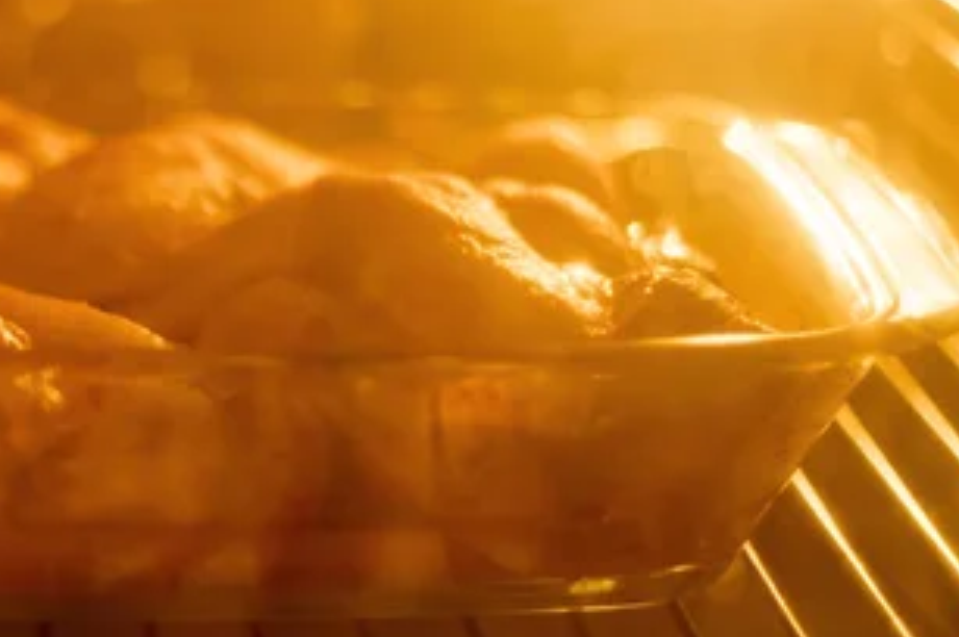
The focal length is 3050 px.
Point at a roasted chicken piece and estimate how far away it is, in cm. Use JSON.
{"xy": [385, 273], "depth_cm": 64.5}
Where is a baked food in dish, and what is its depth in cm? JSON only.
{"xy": [39, 351], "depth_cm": 58.5}
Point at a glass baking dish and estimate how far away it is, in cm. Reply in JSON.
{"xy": [135, 426], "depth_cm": 60.6}
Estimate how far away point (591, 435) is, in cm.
61.5
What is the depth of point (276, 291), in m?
0.652
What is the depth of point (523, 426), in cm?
61.1
